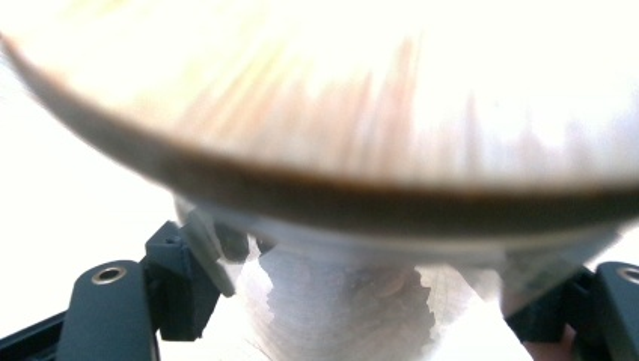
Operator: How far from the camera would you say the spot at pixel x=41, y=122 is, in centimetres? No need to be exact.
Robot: 25 centimetres.
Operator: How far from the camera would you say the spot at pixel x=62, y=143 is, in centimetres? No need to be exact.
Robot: 24 centimetres.
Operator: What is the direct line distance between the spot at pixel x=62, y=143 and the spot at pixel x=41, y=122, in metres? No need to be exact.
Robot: 0.03 metres.
